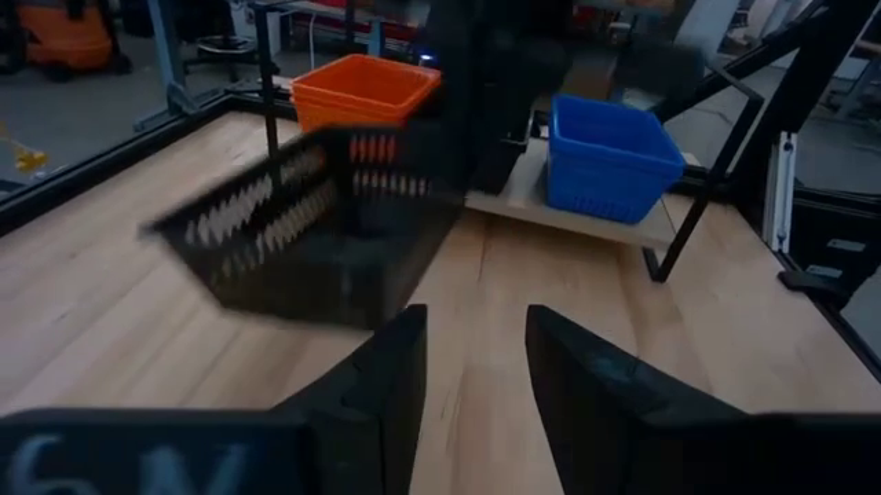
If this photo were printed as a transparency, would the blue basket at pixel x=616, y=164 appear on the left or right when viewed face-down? Left
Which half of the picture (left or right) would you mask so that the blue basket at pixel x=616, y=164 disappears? Right
